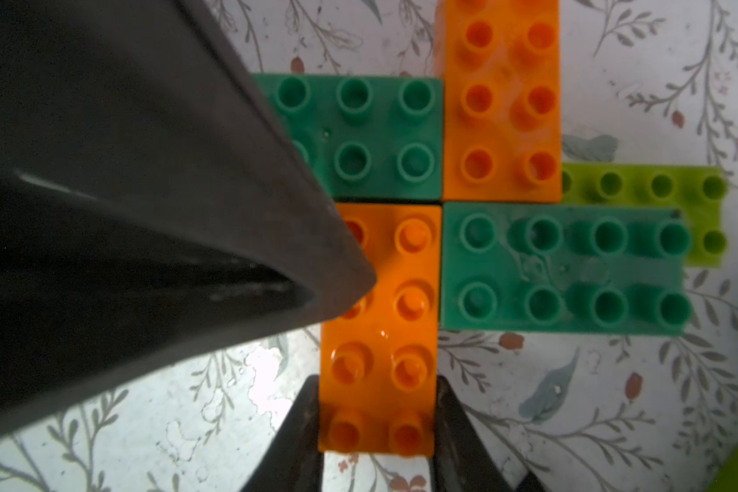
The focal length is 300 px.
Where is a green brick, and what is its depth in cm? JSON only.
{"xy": [543, 268], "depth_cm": 8.5}
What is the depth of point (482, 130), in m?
0.087
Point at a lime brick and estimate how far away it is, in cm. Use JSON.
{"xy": [690, 189], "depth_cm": 10.2}
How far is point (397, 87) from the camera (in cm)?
8.9
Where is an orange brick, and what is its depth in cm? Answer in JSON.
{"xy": [378, 344], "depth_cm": 8.5}
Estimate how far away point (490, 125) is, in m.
0.087
